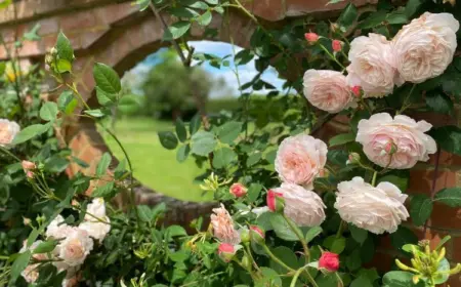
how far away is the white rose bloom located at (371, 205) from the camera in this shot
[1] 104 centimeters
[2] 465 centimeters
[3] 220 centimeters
1
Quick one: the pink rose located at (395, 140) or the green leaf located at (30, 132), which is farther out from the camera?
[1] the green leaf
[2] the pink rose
1
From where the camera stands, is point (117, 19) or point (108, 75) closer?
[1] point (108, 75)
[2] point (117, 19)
1
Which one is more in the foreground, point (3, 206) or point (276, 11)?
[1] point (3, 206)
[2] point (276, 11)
2
